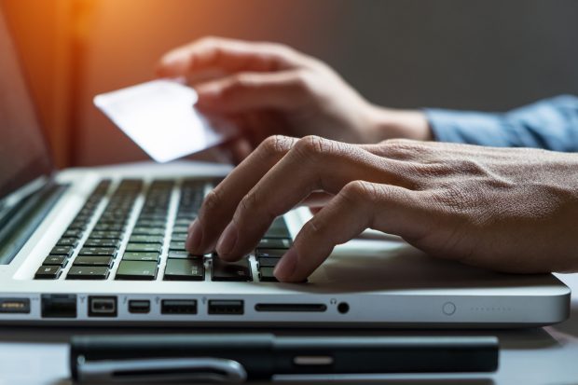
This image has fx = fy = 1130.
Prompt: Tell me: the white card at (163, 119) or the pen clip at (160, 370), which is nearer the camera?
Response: the pen clip

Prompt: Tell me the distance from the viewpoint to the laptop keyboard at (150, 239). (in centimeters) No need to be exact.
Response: 50 centimeters

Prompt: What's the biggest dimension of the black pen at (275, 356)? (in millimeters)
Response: 143 millimeters

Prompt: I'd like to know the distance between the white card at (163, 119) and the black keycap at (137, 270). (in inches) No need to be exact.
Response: 8 inches

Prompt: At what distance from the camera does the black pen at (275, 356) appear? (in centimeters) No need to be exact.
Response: 38 centimeters

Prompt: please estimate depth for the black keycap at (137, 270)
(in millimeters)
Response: 442 millimeters

